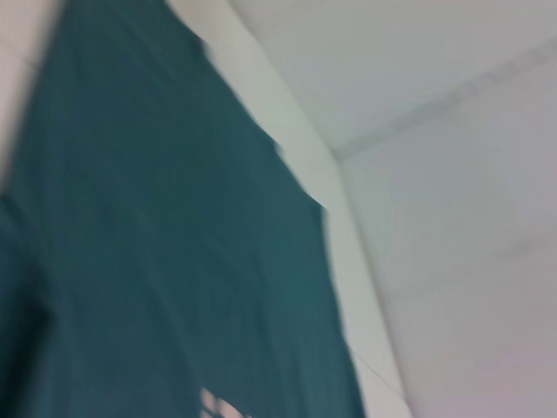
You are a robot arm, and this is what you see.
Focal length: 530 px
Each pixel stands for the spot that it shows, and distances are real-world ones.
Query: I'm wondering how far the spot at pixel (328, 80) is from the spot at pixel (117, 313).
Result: They're about 87.5 centimetres apart.
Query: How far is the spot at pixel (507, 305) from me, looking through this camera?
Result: 93.9 centimetres.
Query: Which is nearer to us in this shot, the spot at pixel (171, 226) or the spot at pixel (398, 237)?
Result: The spot at pixel (171, 226), it seems.
